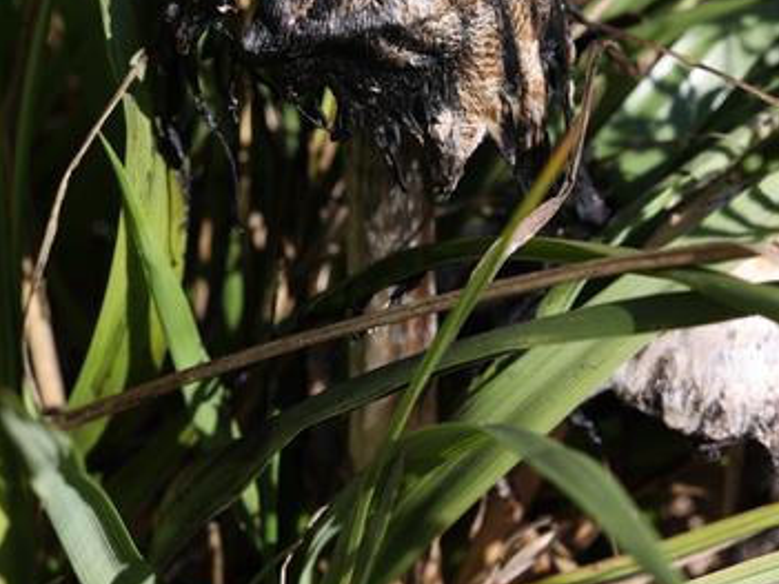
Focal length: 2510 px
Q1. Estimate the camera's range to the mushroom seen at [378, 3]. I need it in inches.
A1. The camera is 11.7 in from the mushroom seen at [378, 3].

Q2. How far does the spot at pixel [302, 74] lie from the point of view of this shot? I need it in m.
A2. About 0.308 m.

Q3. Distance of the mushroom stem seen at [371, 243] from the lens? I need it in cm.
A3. It's 34.5 cm away.

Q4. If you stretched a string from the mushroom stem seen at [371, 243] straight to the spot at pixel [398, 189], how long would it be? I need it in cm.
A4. They're about 1.1 cm apart.

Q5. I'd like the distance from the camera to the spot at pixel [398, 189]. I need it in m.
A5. Roughly 0.339 m from the viewpoint.

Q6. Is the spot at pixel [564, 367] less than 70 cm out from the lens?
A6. Yes.

